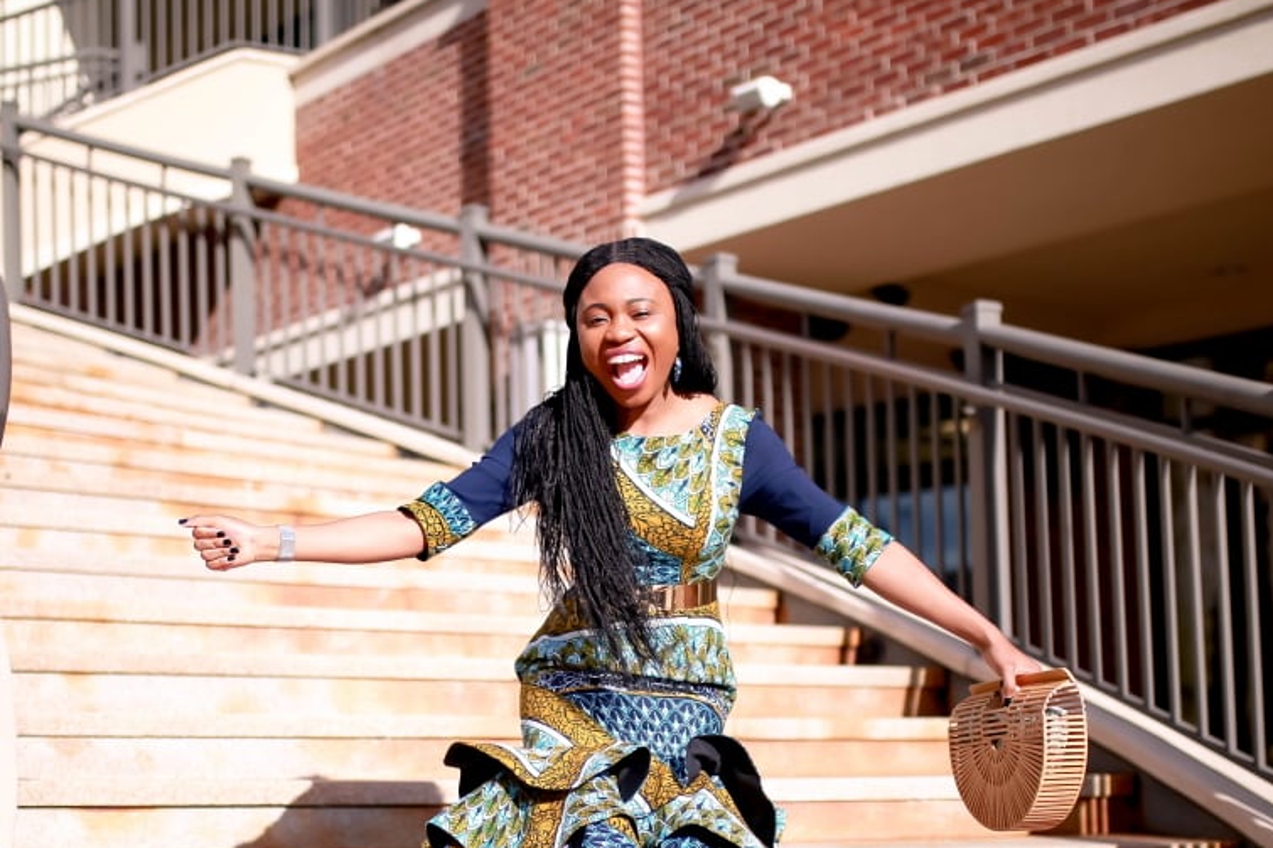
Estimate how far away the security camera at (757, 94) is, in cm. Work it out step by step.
Endpoints: (728, 98), (794, 93)
True size ≈ 36.4 cm
Size in the image = sqrt((794 - 728)^2 + (98 - 93)^2) = 66 px
Focal length ≈ 1560 px
Depth = focal length * true size / size in the image = 1560 * 36.4 / 66 = 860.4 cm
